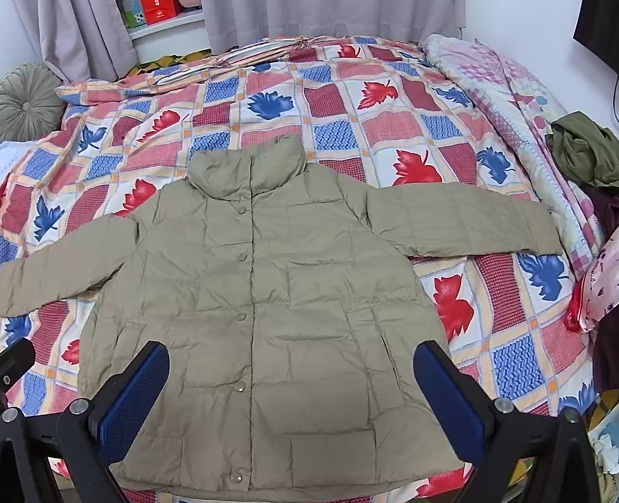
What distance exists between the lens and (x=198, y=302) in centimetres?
41.3

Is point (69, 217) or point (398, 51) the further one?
point (398, 51)

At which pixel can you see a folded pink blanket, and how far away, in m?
(499,76), 0.697 m

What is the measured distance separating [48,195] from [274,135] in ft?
2.086

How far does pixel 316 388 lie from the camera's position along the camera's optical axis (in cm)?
33.8

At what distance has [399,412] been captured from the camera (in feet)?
1.031

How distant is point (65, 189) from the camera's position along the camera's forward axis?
0.551 meters

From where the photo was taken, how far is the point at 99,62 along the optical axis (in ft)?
2.529

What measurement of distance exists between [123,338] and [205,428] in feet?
0.637

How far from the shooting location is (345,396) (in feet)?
1.082

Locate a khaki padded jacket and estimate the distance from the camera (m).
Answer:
(260, 298), 0.419 m

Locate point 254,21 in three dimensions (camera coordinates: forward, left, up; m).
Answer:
(0.788, 0.178, 0.832)

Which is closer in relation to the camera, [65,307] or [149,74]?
[65,307]

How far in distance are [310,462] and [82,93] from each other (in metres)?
1.186

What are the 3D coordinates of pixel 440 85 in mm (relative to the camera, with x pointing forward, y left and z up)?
(763, -433, 538)

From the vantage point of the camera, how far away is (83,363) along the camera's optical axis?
1.100 ft

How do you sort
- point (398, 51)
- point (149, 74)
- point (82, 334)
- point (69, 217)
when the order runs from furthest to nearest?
point (398, 51) > point (149, 74) > point (69, 217) > point (82, 334)

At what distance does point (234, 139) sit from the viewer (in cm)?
63.7

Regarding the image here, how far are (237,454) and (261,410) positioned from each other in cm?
6.7
